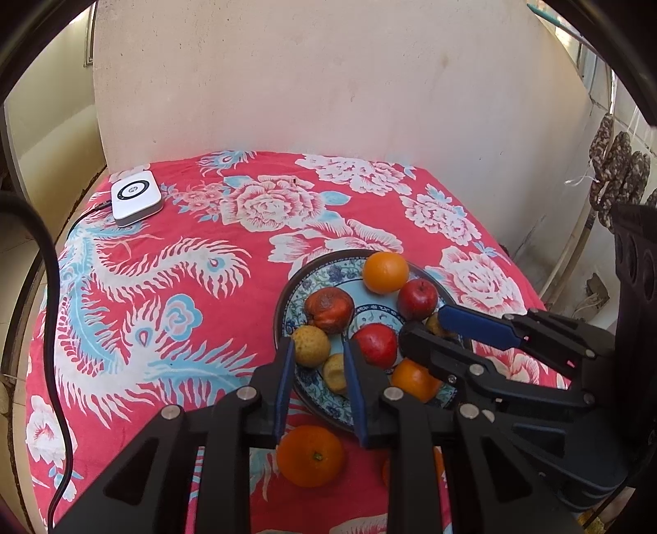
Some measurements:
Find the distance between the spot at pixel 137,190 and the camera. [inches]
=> 9 in
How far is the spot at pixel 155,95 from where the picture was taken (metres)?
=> 0.21 m
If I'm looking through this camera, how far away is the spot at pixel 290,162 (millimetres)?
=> 331 mm
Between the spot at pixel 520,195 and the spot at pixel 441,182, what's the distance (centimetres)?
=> 39 cm
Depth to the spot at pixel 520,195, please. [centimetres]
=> 57 cm
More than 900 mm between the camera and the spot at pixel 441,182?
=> No
